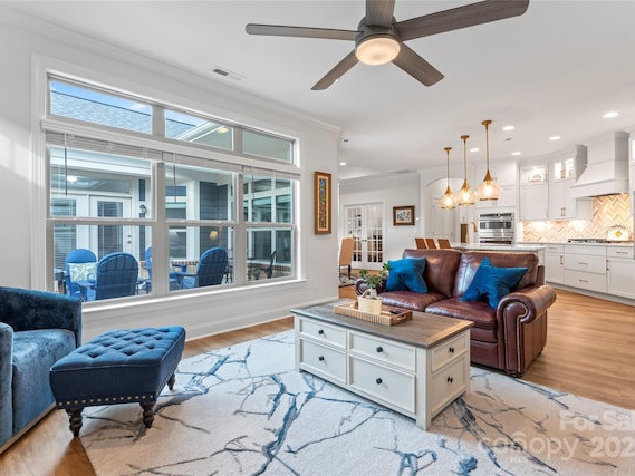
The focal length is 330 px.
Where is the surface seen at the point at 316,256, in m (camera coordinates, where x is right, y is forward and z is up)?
(-0.02, 4.84, -0.28)

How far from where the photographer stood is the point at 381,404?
2050 mm

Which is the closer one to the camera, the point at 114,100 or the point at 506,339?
the point at 506,339

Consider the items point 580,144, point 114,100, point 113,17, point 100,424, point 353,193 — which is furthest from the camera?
point 353,193

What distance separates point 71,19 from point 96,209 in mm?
1506

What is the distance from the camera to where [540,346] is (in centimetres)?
287

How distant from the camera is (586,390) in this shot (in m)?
2.30

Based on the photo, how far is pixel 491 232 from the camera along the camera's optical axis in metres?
7.42

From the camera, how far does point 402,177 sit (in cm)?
895

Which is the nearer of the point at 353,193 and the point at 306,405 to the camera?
the point at 306,405

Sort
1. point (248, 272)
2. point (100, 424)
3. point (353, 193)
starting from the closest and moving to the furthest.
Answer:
point (100, 424)
point (248, 272)
point (353, 193)

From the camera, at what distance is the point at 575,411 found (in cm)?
202

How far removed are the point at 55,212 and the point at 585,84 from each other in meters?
5.45

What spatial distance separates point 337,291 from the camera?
5171 millimetres

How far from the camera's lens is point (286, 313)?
443 centimetres

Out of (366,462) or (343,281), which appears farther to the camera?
(343,281)

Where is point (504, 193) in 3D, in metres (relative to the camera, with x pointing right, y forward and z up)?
(4.14, 7.24, 0.99)

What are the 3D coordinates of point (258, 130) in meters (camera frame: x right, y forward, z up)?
(-0.75, 4.19, 1.37)

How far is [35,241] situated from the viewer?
2582 mm

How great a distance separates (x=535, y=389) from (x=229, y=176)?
3579 millimetres

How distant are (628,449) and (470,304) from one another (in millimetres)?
1316

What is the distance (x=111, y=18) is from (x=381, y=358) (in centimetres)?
319

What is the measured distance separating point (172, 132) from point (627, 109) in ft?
19.0
